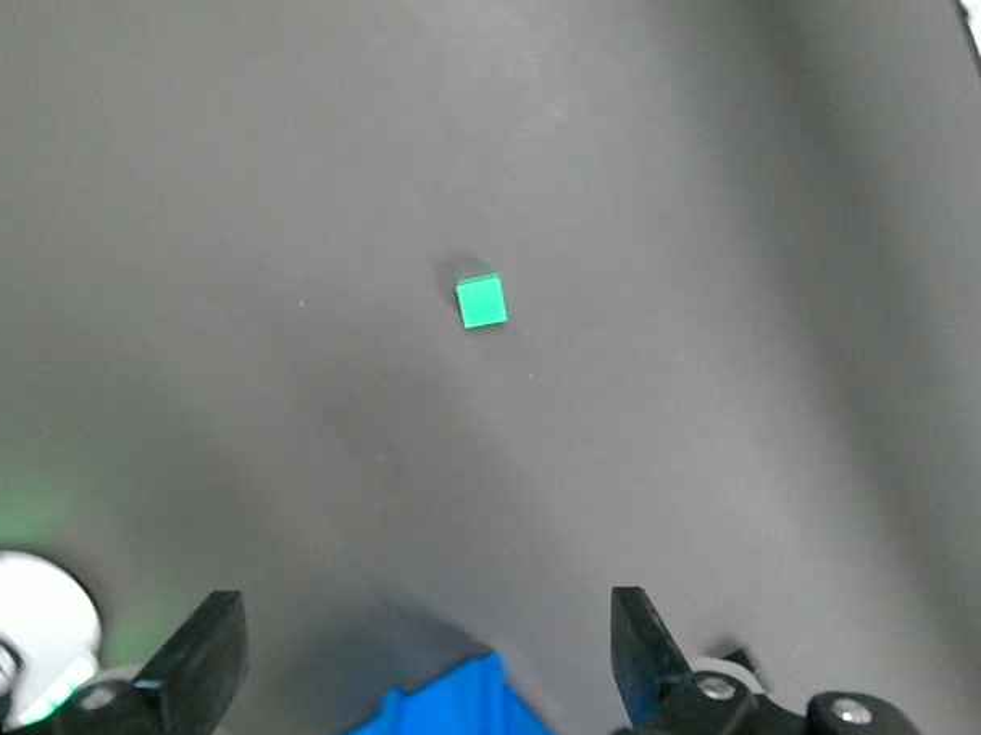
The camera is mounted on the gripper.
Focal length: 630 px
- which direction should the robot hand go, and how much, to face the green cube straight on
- 2.0 centimetres to the right; 11.4 centimetres up
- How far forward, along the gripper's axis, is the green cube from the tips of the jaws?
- 38.3 centimetres
